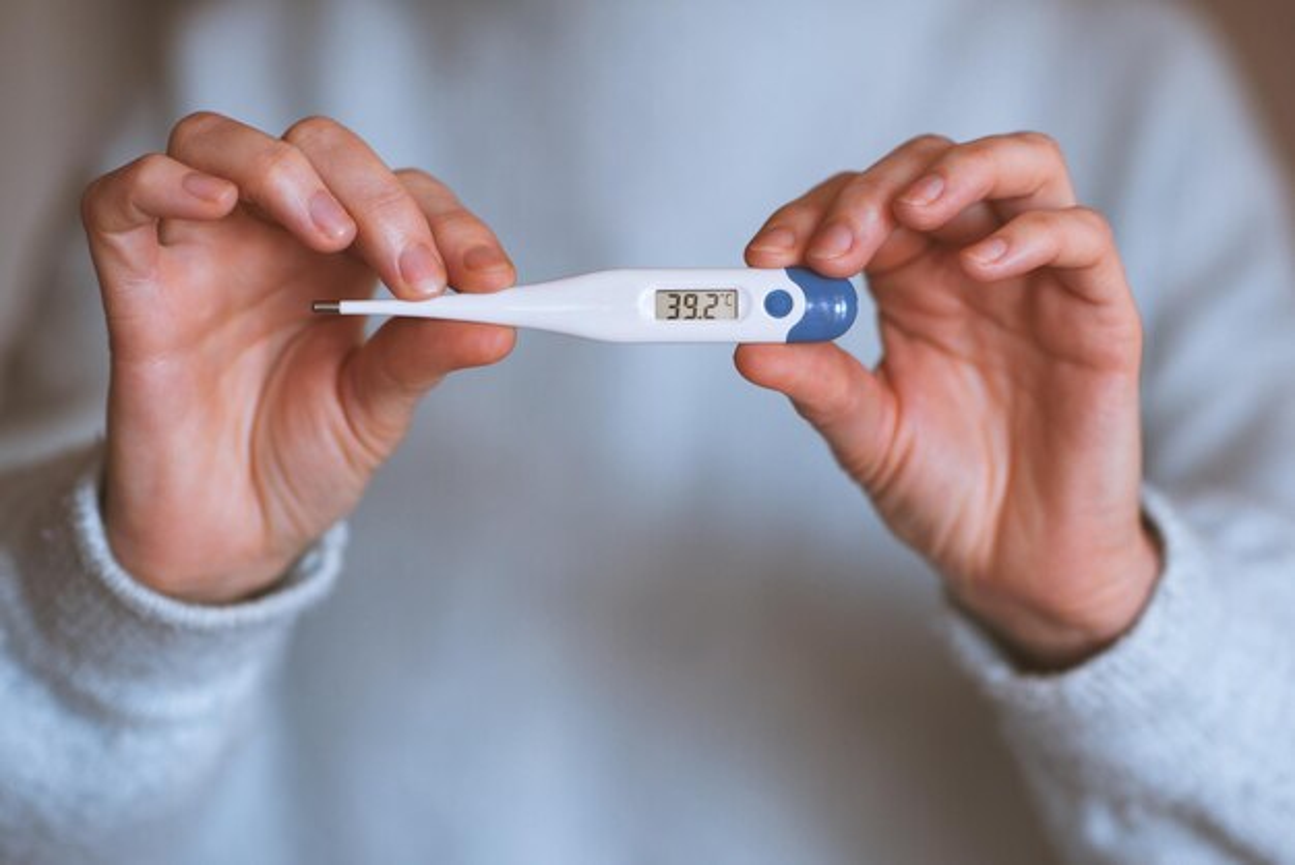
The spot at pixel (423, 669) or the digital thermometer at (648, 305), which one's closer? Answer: The digital thermometer at (648, 305).
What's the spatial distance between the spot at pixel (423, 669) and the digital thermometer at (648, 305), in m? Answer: 0.245 m.
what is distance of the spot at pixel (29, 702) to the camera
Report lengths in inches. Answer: 21.7 in.
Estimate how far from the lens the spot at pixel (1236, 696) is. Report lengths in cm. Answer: 54.2 cm.
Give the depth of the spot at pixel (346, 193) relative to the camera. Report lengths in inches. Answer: 18.9 in.
